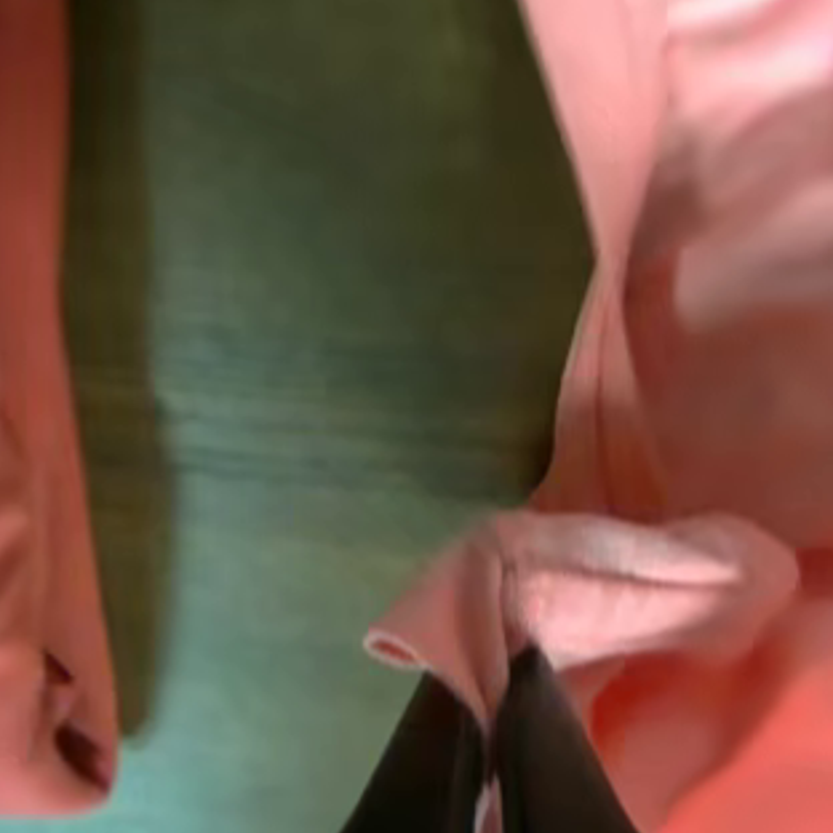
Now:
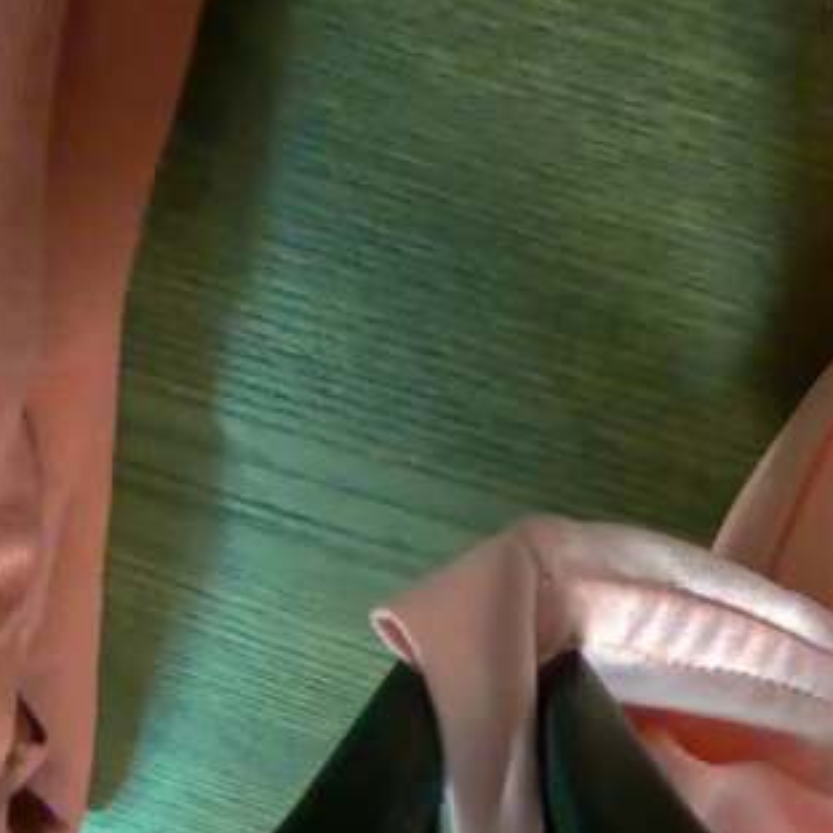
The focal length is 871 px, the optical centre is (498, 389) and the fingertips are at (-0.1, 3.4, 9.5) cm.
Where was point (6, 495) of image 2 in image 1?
out of view
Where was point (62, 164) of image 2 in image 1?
out of view
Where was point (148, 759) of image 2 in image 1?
[162, 688]
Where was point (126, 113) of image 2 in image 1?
[27, 164]
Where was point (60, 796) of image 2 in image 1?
[94, 727]
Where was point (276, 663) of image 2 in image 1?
[248, 581]
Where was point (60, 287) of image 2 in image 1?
[5, 308]
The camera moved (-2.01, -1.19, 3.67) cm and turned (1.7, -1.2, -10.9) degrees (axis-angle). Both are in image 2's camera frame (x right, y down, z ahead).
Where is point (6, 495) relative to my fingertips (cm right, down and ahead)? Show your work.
Match in image 1: out of view, so can't triangulate
Depth ≈ 12.0 cm
Right of the camera = (x - centre x) × depth / focal length = (6 - 498) × 12.0 / 871 = -6.8 cm
Down from the camera = (y - centre y) × depth / focal length = (495 - 389) × 12.0 / 871 = 1.5 cm
Offset = (right, down, depth) - fingertips = (-6.8, 1.5, 12.0) - (-0.1, 3.4, 9.5) = (-6.7, -1.9, 2.5) cm
Is that point where the fingertips would close? no
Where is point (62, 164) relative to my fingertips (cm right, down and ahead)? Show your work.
Match in image 1: out of view, so can't triangulate
Depth ≈ 10.5 cm
Right of the camera = (x - centre x) × depth / focal length = (62 - 498) × 10.5 / 871 = -5.3 cm
Down from the camera = (y - centre y) × depth / focal length = (164 - 389) × 10.5 / 871 = -2.7 cm
Offset = (right, down, depth) - fingertips = (-5.3, -2.7, 10.5) - (-0.1, 3.4, 9.5) = (-5.2, -6.1, 1.0) cm
Is that point where the fingertips would close? no
